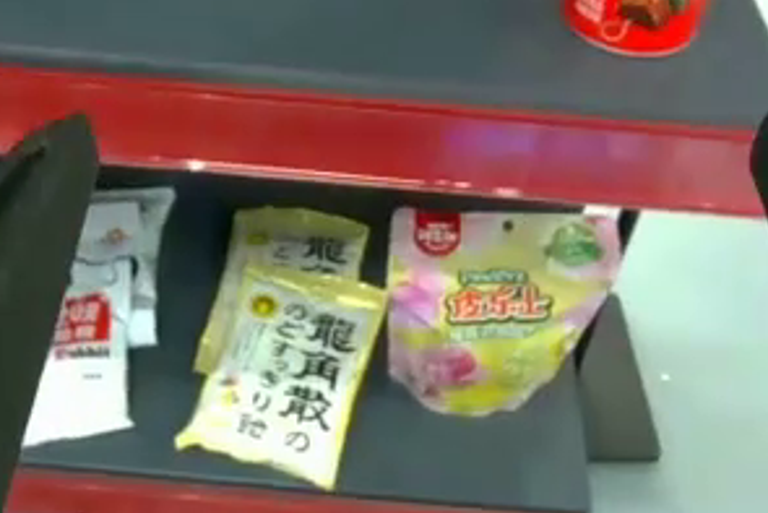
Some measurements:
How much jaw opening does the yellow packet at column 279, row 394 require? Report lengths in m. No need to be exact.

~0.12 m

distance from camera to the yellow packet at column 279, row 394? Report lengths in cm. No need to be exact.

~74 cm

